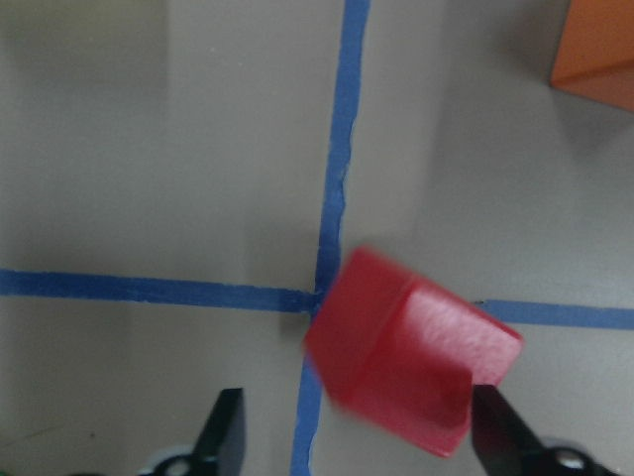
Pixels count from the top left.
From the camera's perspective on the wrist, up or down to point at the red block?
Up, in its own frame.

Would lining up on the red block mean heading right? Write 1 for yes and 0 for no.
1

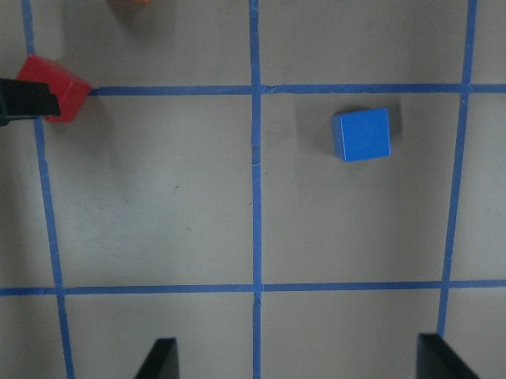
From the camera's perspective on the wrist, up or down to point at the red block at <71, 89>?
Up, in its own frame.

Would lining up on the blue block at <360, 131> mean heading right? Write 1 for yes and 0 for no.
1

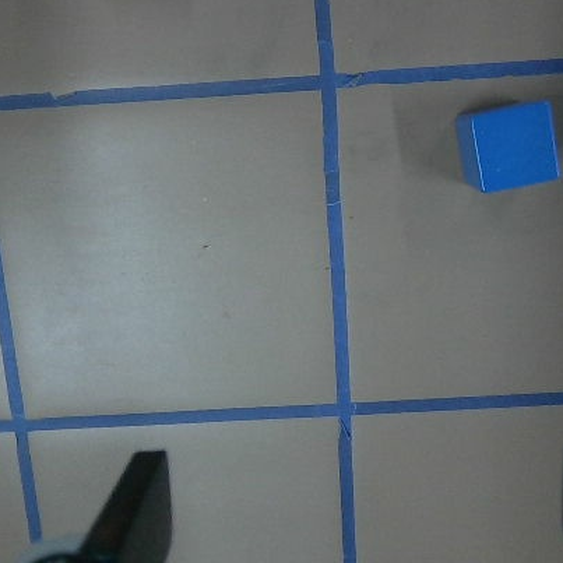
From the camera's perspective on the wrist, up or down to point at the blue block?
Up, in its own frame.

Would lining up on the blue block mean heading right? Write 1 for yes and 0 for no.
1

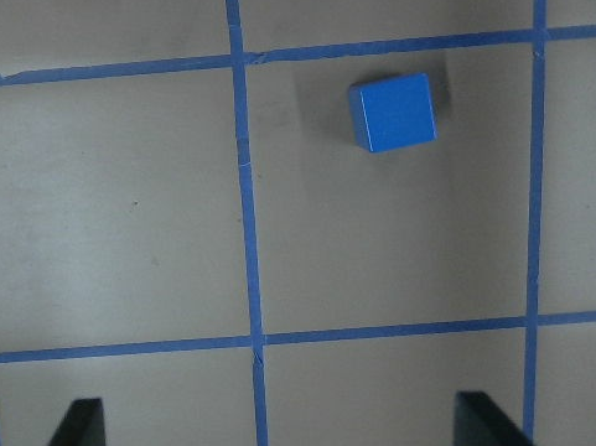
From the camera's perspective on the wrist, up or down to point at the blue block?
Up, in its own frame.

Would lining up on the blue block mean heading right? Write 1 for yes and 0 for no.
1

